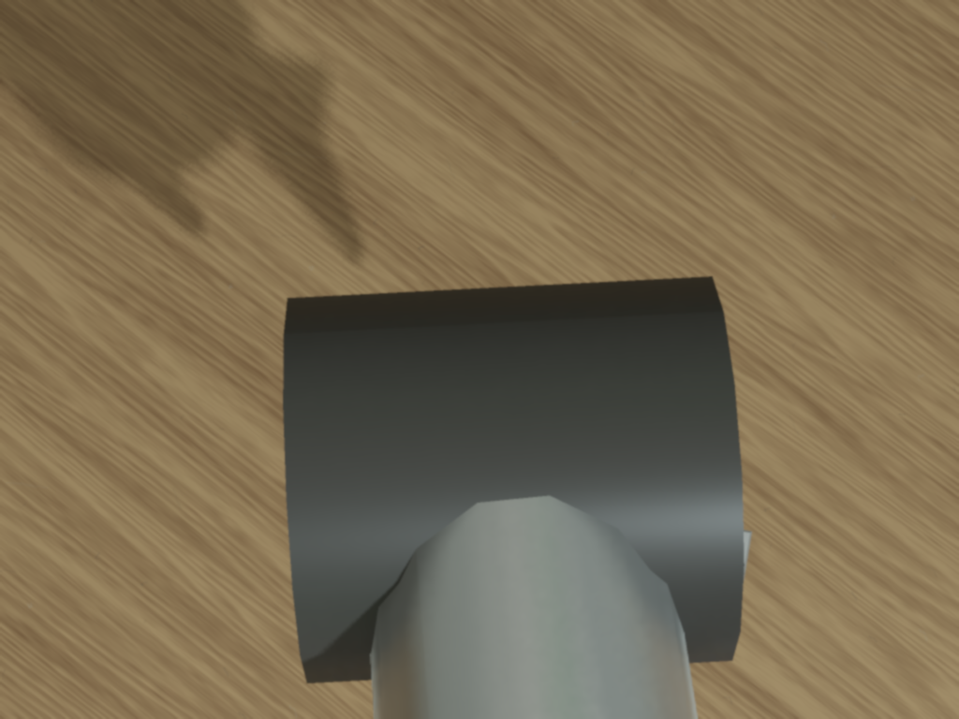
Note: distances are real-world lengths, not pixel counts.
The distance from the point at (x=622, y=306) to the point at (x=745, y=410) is 0.552m.
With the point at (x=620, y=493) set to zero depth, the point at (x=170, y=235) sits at 0.579m.
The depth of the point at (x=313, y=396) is 0.363m.
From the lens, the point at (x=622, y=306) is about 0.376m away.
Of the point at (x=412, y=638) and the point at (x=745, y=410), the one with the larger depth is the point at (x=745, y=410).
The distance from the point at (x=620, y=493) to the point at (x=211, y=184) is 0.606m.
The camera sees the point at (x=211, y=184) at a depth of 0.944m.
